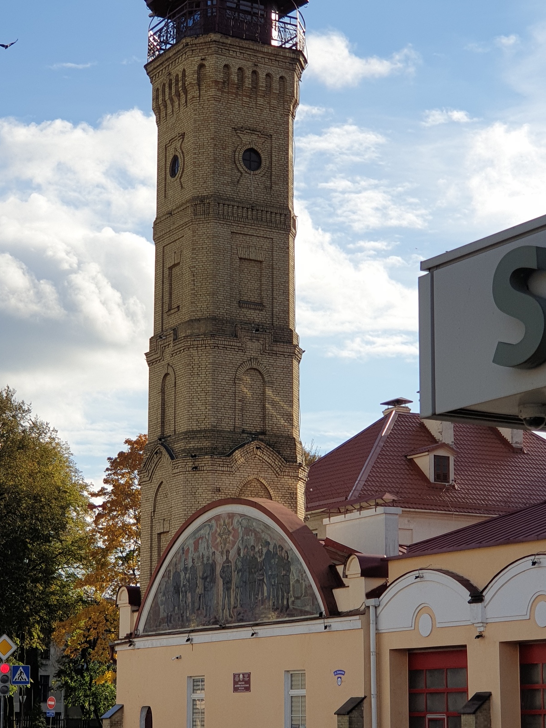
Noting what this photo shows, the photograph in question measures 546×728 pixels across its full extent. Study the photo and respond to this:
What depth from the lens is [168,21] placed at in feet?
165

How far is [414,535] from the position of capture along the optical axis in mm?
42313

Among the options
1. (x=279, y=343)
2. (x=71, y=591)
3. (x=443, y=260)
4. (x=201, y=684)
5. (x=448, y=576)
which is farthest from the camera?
(x=71, y=591)

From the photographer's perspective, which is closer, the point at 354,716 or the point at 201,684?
the point at 354,716

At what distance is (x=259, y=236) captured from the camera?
47.3 meters

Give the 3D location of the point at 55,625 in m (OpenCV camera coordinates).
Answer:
(-9.10, 10.93, 56.87)

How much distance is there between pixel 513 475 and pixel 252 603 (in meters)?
13.5

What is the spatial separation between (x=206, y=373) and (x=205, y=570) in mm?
8628

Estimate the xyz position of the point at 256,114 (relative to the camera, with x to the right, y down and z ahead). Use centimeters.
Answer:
(-58, -879, 4826)

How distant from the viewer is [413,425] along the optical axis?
4629 centimetres

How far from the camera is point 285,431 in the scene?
4574 cm

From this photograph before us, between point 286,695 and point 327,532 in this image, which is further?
point 327,532

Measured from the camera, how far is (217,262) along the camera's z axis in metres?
46.0

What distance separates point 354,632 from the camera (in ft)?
105

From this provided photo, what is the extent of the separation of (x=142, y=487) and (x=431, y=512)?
1008cm

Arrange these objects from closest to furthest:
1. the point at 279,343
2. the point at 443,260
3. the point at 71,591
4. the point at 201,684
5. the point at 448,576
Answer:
1. the point at 443,260
2. the point at 448,576
3. the point at 201,684
4. the point at 279,343
5. the point at 71,591

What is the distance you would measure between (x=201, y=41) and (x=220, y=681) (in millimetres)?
22580

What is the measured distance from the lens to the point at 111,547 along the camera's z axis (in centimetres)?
5196

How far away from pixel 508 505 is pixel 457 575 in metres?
15.8

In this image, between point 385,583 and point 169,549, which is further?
point 169,549

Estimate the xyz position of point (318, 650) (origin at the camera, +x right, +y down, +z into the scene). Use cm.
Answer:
(110, 692, 3300)

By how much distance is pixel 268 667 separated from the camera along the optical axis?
114 ft

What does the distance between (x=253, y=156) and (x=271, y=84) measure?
2.81m
